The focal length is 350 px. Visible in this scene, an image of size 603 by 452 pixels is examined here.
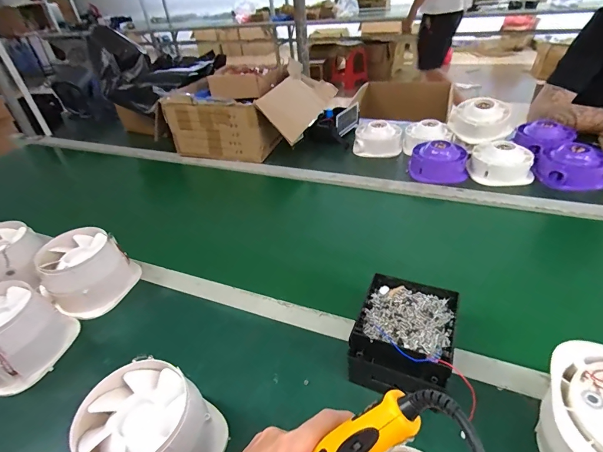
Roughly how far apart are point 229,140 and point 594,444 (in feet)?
3.036

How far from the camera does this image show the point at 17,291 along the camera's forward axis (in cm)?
55.7

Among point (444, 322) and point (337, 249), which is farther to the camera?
point (337, 249)

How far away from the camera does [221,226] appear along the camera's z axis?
1.341 metres

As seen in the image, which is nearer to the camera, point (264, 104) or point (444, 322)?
point (444, 322)

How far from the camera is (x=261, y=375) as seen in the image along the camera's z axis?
1.564 ft

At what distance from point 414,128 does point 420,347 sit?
72.0cm

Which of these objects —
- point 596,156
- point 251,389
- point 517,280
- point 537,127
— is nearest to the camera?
point 251,389

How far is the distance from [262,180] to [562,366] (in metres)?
0.879

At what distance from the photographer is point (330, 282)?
1.143 metres

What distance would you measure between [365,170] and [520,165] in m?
0.395

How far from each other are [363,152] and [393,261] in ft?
1.103

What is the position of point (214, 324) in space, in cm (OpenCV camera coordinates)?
(-14.1, 16.0, 56.0)

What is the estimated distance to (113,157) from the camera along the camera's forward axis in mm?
1257

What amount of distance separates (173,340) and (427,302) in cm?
39.4

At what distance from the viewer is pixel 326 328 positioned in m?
0.523

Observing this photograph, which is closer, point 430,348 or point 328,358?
point 430,348

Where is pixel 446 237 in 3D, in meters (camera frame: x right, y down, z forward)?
(0.413, 0.033, 0.985)

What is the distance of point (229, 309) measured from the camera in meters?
0.579

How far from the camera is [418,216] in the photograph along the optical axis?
96.1 centimetres

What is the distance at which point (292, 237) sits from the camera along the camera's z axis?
1.159m

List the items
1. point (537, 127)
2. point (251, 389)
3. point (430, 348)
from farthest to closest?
point (537, 127) > point (251, 389) > point (430, 348)

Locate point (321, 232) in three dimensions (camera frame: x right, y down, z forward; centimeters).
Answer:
(6.4, 2.2, 111.9)
